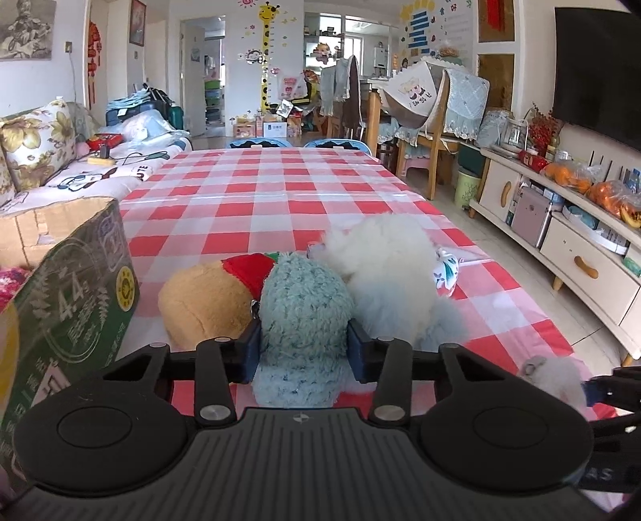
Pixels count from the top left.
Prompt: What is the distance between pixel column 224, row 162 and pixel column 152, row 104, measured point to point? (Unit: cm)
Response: 123.8 centimetres

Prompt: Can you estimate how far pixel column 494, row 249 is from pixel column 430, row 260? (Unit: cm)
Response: 127.3 centimetres

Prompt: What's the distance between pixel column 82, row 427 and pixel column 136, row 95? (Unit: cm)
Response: 191.3 centimetres

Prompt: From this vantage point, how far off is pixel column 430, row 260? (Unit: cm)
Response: 17.8 centimetres

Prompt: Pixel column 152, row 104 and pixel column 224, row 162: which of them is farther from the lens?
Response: Pixel column 152, row 104

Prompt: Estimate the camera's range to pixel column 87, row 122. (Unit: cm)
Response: 126.1 centimetres

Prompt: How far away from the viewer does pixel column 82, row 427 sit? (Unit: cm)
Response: 4.3 centimetres

